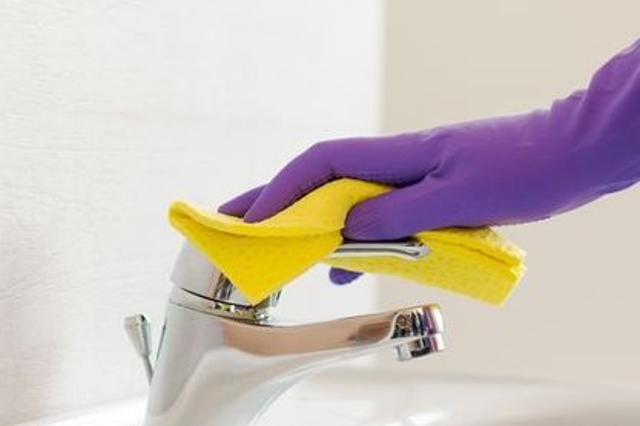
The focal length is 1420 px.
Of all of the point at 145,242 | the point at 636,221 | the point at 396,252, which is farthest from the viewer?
the point at 636,221

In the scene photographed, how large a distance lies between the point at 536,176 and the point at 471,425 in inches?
7.5

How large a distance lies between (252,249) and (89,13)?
0.64ft

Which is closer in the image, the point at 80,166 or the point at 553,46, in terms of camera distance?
the point at 80,166

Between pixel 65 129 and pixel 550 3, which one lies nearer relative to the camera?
pixel 65 129

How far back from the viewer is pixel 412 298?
6.64 ft

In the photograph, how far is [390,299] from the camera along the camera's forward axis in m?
2.10

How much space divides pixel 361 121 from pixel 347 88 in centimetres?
4

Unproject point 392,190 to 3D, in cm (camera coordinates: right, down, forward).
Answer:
(4, -1, 75)

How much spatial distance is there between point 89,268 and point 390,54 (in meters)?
1.39

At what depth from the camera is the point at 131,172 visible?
844 millimetres

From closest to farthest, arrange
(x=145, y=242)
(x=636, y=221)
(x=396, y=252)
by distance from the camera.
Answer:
(x=396, y=252) < (x=145, y=242) < (x=636, y=221)

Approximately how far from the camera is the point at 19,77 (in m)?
0.74

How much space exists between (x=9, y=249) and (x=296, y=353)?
6.2 inches

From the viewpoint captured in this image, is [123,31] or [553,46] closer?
[123,31]

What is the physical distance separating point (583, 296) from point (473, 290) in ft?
4.30

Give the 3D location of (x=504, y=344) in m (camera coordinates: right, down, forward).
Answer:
(0.27, 0.19, 2.06)

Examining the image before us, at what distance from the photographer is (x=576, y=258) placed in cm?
201

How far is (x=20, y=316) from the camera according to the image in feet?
2.46

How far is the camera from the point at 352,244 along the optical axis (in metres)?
0.73

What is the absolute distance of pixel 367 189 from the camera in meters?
0.75

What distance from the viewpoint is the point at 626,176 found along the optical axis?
0.79 m

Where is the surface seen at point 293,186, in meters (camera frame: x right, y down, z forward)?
(-0.01, -0.01, 0.75)
